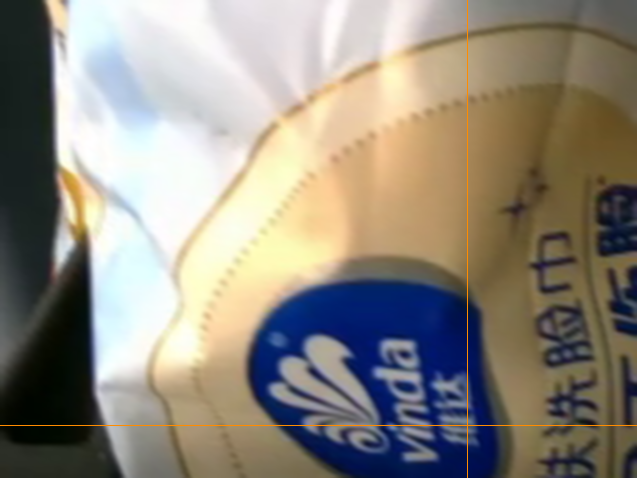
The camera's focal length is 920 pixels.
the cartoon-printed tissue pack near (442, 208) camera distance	6.6 centimetres
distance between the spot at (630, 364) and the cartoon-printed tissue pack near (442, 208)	2.2 centimetres
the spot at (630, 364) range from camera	7.5 centimetres
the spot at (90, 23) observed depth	7.0 centimetres
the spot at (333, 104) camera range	6.5 centimetres
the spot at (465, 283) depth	6.8 centimetres
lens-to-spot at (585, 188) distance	7.1 centimetres
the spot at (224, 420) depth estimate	7.2 centimetres
